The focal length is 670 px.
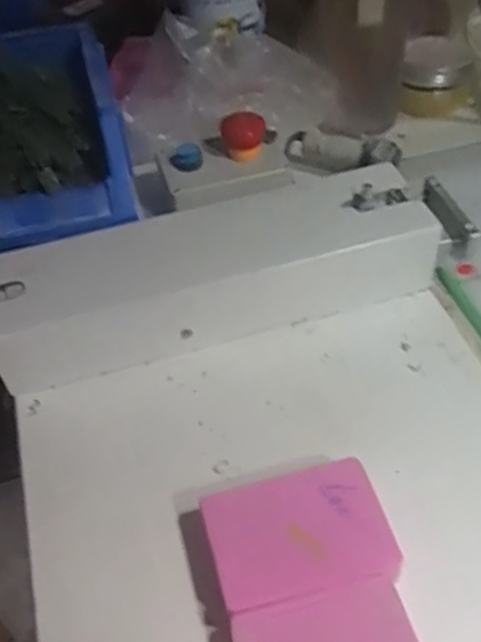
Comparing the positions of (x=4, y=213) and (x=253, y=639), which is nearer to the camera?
(x=253, y=639)

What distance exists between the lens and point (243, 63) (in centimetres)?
52.3

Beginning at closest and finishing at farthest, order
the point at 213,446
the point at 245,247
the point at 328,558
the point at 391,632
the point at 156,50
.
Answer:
the point at 391,632 < the point at 328,558 < the point at 213,446 < the point at 245,247 < the point at 156,50

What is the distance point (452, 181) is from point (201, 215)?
0.583 feet

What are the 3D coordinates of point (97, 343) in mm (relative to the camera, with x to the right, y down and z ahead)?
(-78, 14, 371)

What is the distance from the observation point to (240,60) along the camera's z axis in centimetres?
52.3

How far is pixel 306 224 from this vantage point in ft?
1.302

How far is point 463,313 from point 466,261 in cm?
3.5

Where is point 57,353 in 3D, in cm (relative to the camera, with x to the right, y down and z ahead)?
(-9.9, 1.9, 36.6)

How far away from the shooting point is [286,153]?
50.8cm

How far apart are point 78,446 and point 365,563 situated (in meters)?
0.165

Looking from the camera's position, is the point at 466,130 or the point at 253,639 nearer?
the point at 253,639

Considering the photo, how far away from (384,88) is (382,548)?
1.248 ft

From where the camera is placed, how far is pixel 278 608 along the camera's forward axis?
0.257m

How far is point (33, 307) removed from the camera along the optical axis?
368 mm

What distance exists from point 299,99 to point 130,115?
12.2cm

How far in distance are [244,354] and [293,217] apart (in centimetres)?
8.4

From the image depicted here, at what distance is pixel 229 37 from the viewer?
0.522 metres

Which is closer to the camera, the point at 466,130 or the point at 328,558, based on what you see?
the point at 328,558

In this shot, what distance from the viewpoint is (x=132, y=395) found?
370 millimetres

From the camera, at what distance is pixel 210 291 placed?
1.210ft

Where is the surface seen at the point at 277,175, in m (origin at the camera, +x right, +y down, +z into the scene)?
(0.024, -0.091, 0.456)

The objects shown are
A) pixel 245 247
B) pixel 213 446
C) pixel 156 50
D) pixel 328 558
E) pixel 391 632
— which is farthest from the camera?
pixel 156 50
